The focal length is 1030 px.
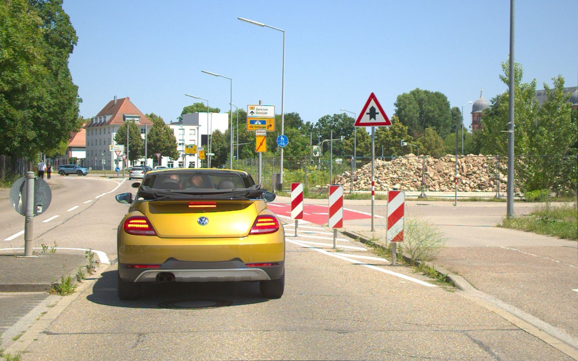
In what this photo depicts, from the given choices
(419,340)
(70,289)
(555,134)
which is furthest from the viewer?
(555,134)

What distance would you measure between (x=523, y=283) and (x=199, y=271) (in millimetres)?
4455

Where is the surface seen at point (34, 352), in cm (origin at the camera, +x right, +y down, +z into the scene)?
(-204, 141, 833)

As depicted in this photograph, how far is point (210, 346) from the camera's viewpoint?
27.9 feet

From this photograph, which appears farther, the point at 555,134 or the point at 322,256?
the point at 555,134

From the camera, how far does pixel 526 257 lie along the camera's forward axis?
15.5 m

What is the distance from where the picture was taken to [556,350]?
8372 mm

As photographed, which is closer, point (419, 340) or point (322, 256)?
point (419, 340)

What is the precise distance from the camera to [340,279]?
43.3ft

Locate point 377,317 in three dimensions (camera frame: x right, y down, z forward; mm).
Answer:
(883, 1358, 10041)

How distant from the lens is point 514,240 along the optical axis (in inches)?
752

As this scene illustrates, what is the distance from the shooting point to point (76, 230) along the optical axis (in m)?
22.4

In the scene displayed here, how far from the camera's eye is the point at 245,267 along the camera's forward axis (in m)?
10.0

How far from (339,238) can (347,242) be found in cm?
97

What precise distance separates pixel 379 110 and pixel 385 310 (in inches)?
468

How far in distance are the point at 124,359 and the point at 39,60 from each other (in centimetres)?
3478

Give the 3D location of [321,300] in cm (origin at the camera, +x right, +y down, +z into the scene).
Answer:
(38, 135, 1127)

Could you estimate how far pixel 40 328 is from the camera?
944 cm

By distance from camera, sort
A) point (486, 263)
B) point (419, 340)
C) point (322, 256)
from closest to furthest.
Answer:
1. point (419, 340)
2. point (486, 263)
3. point (322, 256)

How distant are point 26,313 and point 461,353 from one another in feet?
15.1

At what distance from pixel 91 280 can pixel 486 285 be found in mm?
4943

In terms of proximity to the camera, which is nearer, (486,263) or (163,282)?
(163,282)

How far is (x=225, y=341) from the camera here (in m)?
8.78
